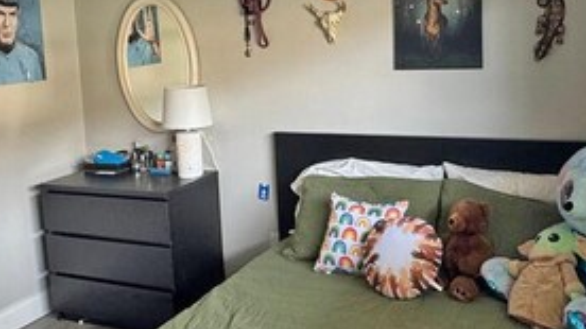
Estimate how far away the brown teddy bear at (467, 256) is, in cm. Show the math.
Edges: (466, 198), (468, 302)
Actual span ~ 37.6 cm
Span in the image = sqrt((468 - 466)**2 + (302 - 198)**2) = 104 px
Focal length ~ 650 px
Depth = focal length * actual span / span in the image = 650 * 37.6 / 104 = 235.0 cm
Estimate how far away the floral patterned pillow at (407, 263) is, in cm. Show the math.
Edges: (402, 216), (402, 300)
Actual span ~ 30.1 cm
Span in the image = 300 - 216 = 84 px
Depth = focal length * actual span / span in the image = 650 * 30.1 / 84 = 232.9 cm
